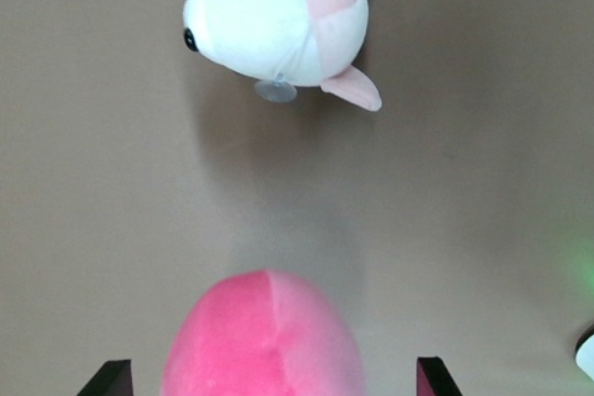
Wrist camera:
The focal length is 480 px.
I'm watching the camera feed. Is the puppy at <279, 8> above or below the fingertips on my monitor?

above

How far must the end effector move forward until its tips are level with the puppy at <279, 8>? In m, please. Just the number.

0.124

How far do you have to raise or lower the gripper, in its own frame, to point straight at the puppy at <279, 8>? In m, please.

up 0.148

